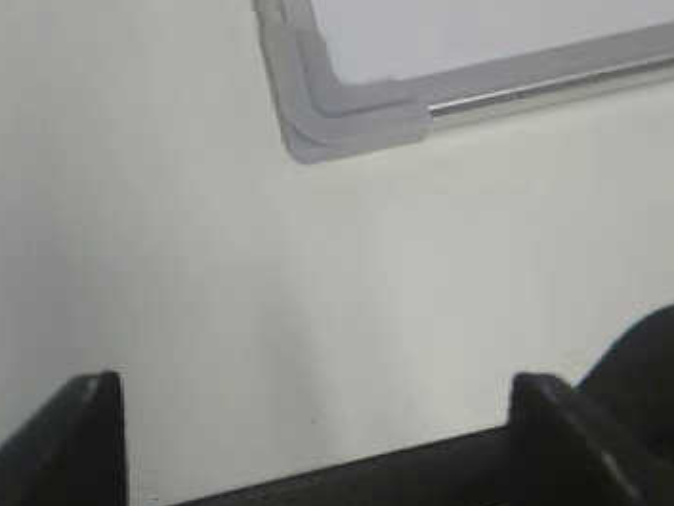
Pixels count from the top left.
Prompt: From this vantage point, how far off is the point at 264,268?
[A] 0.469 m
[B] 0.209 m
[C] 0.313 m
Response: [C]

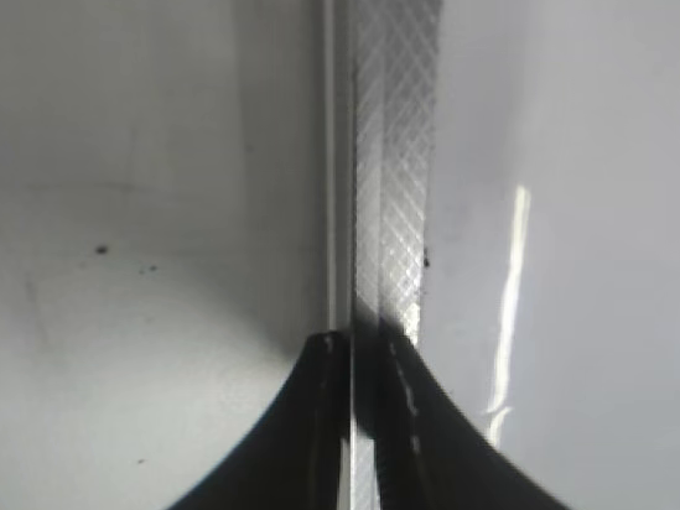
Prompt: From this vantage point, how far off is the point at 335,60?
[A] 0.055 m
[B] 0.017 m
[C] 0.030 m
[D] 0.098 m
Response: [D]

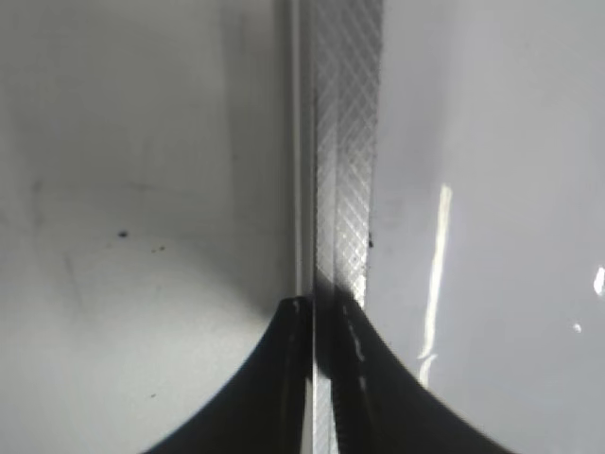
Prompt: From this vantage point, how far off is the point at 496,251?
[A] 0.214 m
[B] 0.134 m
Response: [B]

